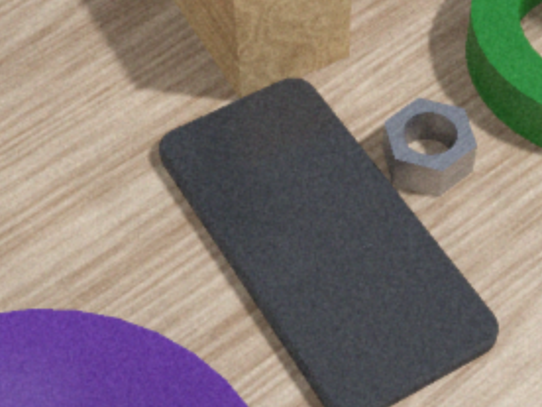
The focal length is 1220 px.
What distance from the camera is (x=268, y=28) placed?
18.69 inches

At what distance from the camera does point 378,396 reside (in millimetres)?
414

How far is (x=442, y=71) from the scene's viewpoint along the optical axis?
1.666 feet

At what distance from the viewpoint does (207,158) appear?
1.558ft

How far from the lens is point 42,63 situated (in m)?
0.517

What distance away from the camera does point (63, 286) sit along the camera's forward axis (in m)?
0.453

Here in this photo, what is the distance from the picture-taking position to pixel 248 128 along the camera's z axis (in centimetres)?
48.3

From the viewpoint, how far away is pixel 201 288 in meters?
0.450
